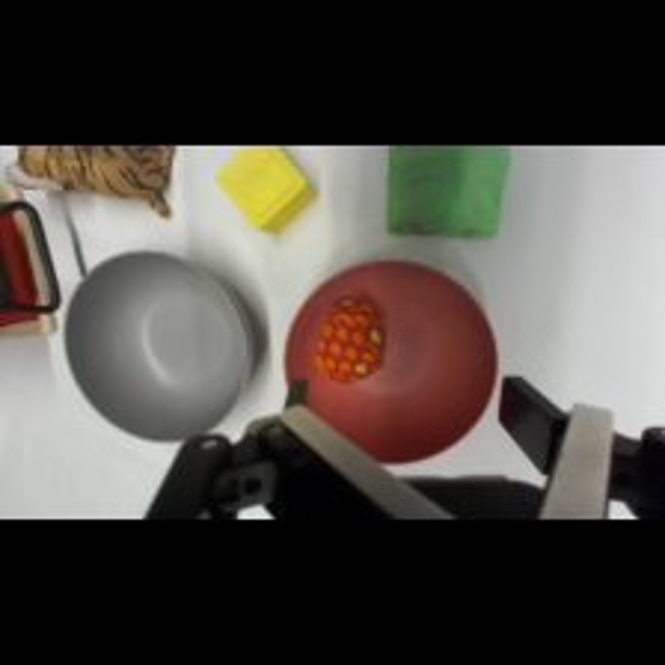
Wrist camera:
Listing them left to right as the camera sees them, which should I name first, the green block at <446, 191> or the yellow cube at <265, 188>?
the yellow cube

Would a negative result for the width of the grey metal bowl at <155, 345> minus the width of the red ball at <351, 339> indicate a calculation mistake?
yes

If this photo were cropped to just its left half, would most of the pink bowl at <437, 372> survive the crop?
no

